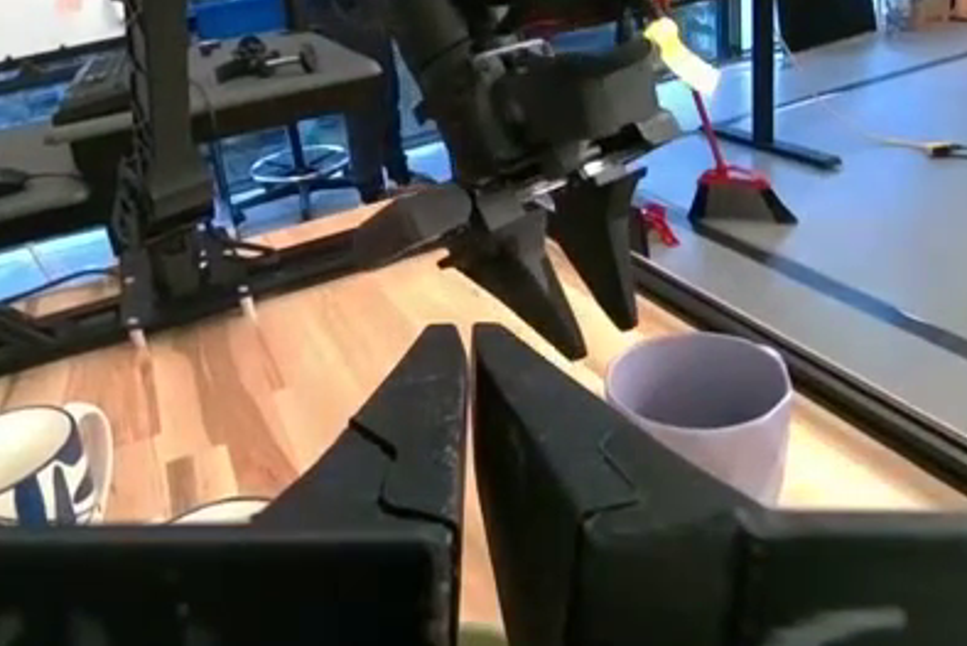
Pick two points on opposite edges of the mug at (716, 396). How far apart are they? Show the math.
True span ~ 9.1 cm
Endpoints: (627, 346), (789, 438)
Span in pixels = sqrt((789 - 627)**2 + (438 - 346)**2) = 186 px
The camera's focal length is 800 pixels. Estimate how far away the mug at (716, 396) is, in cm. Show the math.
Depth = focal length * true span / span in pixels = 800 * 9.1 / 186 = 39.1 cm
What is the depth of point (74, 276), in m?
0.926
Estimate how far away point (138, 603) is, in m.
0.036
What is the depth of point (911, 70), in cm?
408.2
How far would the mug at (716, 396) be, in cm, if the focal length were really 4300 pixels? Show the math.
Depth = focal length * true span / span in pixels = 4300 * 9.1 / 186 = 210.4 cm
